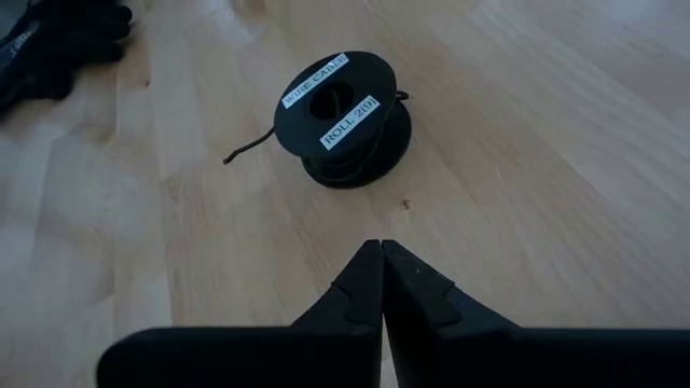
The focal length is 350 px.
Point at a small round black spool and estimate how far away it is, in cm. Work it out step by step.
Position in the image: (364, 154)
Edge pixels: (304, 71), (392, 167)
Size in pixels = √((392 − 304)² + (167 − 71)²) = 130 px
True size ≈ 7.3 cm
Distance from the camera = focal length × true size / size in pixels = 350 × 7.3 / 130 = 19.7 cm
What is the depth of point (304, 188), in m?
0.20
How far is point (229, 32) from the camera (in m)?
0.32
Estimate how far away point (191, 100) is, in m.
0.29
